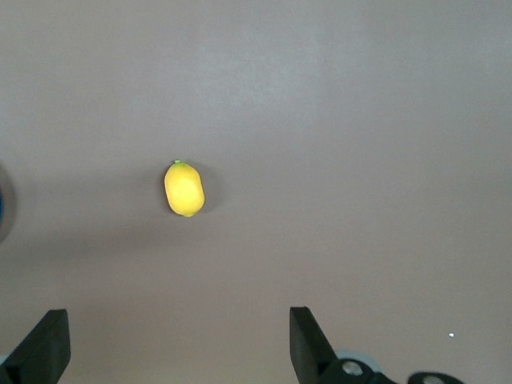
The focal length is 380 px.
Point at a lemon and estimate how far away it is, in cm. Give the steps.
Position in the image: (181, 179)
Edge pixels: (177, 160), (190, 216)
Span in the image = √((190 - 177)² + (216 - 160)²) = 57 px
True span ≈ 9.5 cm
Depth = focal length · true span / span in the image = 380 · 9.5 / 57 = 63.3 cm
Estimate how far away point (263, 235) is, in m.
0.66
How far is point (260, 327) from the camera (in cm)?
69.3
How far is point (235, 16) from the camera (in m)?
0.60
